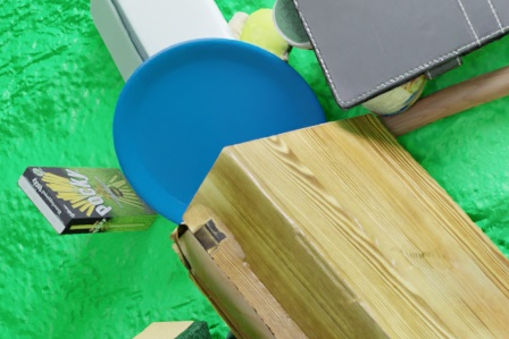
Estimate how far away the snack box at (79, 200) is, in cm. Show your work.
Opposite edges: (17, 181), (156, 217)
Physical size: about 15.9 cm
Size in pixels = sqrt((156 - 17)^2 + (217 - 181)^2) = 144 px
Focal length: about 1040 px
Depth = focal length * physical size / size in pixels = 1040 * 15.9 / 144 = 114.8 cm
